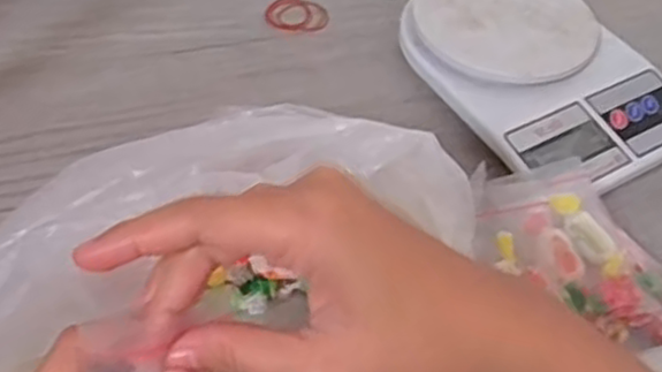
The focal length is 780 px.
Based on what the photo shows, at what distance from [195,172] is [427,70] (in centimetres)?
25.6

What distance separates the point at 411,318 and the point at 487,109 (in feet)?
0.949

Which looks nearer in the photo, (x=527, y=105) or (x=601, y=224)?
(x=601, y=224)

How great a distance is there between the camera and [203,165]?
0.319m

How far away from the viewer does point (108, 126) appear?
502mm

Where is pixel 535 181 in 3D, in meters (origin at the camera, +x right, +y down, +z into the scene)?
(0.117, -0.003, 0.436)

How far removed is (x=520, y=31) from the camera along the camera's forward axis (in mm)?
528

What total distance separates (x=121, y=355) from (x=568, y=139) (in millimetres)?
334

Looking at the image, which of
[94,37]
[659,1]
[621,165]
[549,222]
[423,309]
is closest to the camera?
[423,309]

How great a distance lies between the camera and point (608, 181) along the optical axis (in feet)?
1.570

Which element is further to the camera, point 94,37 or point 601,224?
point 94,37

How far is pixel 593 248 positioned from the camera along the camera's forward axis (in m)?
0.415

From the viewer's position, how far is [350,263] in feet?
0.750

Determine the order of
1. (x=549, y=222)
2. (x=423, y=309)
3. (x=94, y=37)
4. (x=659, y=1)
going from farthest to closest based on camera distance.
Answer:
(x=659, y=1) → (x=94, y=37) → (x=549, y=222) → (x=423, y=309)

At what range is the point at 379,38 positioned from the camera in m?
0.572

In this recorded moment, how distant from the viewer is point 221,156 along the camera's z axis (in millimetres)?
323

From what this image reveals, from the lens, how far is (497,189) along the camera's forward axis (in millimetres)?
435

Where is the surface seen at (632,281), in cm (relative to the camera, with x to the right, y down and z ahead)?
(15.8, 5.0, 40.3)

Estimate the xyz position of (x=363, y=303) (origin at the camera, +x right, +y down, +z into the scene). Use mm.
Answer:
(10, 34, 232)

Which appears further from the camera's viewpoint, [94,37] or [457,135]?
[94,37]

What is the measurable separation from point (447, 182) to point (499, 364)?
0.365ft

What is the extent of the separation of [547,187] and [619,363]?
18.5 centimetres

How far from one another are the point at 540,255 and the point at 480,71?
150mm
